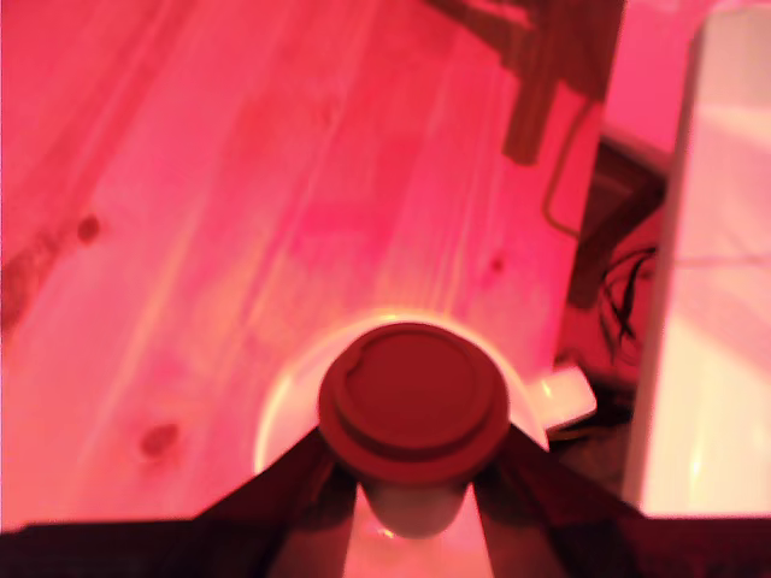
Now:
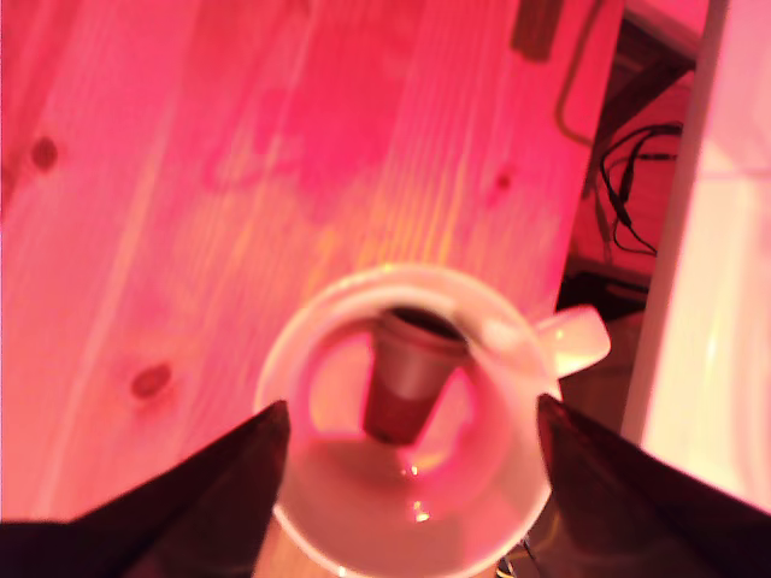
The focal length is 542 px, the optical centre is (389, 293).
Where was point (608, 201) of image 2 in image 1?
[612, 316]
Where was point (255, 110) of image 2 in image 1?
[278, 199]
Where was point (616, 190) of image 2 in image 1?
[618, 305]
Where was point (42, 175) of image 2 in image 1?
[84, 247]
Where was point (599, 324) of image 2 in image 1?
[586, 385]
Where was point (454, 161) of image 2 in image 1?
[453, 246]
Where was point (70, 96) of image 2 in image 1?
[117, 183]
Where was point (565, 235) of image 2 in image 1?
[556, 314]
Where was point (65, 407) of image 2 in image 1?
[74, 462]
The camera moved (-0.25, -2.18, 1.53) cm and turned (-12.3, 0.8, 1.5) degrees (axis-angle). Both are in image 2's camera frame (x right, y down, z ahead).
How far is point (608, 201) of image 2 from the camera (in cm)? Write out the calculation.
Match in image 1: (612, 316)
Lens distortion: small
Corrected for the turn = (612, 316) rotated by (12.3, -0.8, -1.5) degrees = (605, 193)
Disparity in y = 193 - 201 = -8 px, too small to triangulate
Estimated depth ≈ 115.2 cm
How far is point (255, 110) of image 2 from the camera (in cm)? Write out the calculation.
Match in image 1: (278, 199)
Lens distortion: small
Corrected for the turn = (278, 199) rotated by (12.3, -0.8, -1.5) degrees = (259, 75)
Disparity in y = 75 - 110 = -35 px
Pixels from centre = 75 - 293 = -218 px
Depth = (focal length × move down - pixels from centre × move ahead) / disparity = (542 × (-2.18) - (-218) × 1.53) / (-35) = (-1181.56 - (-333.54)) / (-35) = -848.02 / (-35) = 24.2 cm
